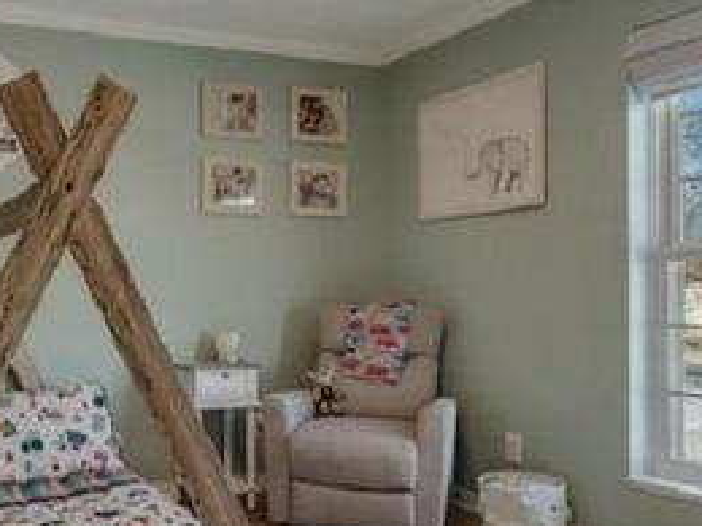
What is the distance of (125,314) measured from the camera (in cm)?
177

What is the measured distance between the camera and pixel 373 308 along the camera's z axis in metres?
4.21

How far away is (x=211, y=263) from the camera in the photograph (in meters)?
4.06

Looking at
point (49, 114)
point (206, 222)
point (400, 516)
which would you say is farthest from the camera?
point (206, 222)

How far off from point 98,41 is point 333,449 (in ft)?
6.98

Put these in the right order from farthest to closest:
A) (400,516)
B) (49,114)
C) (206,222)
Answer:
(206,222)
(400,516)
(49,114)

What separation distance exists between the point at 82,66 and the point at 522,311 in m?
2.25

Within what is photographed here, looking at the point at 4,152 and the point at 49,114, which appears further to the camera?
the point at 4,152

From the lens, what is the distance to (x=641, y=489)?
3.31 m

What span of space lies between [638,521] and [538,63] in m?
1.88

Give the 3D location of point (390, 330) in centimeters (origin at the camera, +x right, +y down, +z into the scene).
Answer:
(16, 33, 413)

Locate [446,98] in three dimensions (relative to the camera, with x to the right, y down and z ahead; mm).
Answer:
(423, -785, 4257)

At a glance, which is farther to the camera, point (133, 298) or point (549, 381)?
point (549, 381)

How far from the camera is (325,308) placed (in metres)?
4.34

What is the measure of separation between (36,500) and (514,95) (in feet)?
8.60

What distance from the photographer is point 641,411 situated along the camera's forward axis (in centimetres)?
340

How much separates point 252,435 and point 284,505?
446mm

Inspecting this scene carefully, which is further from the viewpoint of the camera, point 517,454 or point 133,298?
point 517,454

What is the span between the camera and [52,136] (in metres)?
1.66

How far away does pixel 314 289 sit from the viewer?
440 cm

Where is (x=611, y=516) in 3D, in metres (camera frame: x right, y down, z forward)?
(0.97, 0.99, 3.42)

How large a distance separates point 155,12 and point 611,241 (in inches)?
84.1

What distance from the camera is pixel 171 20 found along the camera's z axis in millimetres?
3837
